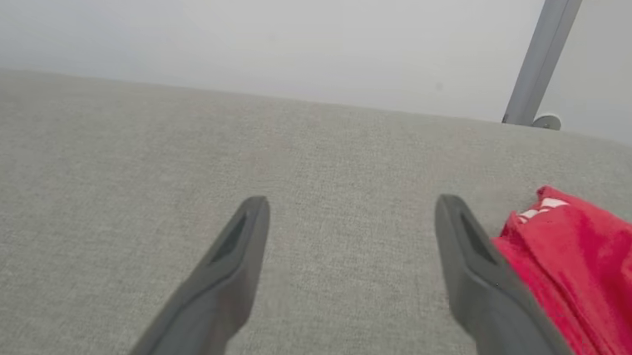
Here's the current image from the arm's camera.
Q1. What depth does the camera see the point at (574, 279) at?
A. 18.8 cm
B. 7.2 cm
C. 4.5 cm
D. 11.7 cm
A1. A.

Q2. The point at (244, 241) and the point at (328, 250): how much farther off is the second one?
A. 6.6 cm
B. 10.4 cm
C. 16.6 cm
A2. C.

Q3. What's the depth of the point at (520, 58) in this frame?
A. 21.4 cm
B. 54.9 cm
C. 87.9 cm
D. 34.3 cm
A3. B.

